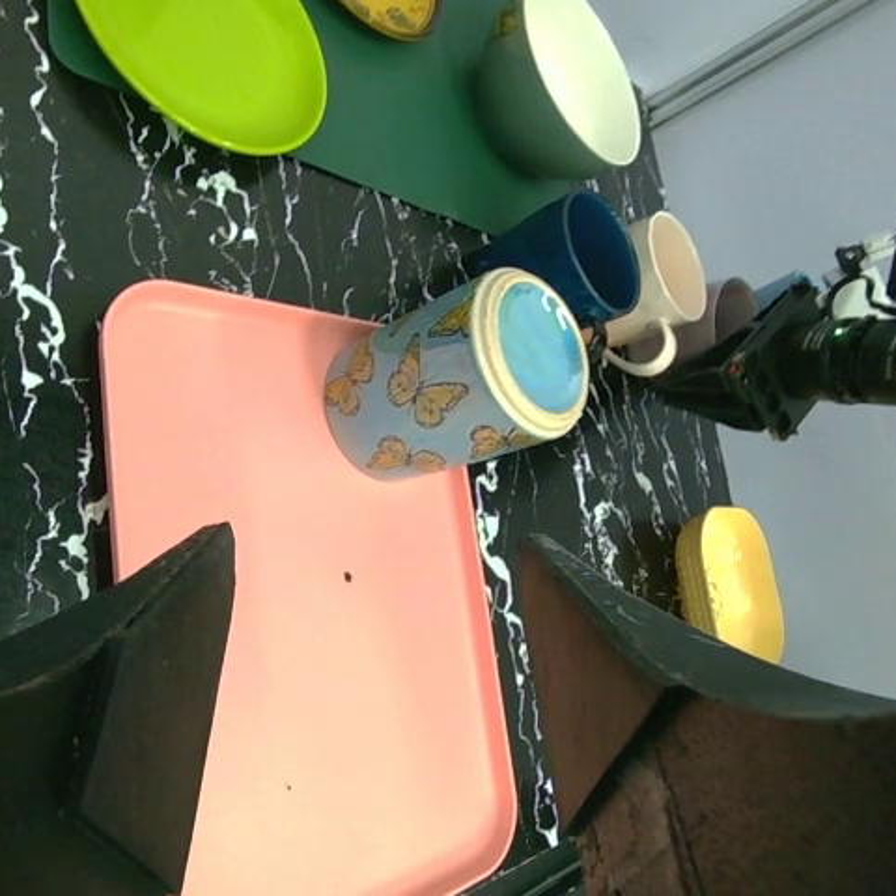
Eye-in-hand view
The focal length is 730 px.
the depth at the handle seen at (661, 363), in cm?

53.3

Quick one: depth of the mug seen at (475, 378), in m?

0.319

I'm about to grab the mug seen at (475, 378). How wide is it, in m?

0.078

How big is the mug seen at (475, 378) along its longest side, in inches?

5.3

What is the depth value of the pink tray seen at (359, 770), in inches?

14.0

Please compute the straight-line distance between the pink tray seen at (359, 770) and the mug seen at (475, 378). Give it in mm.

198

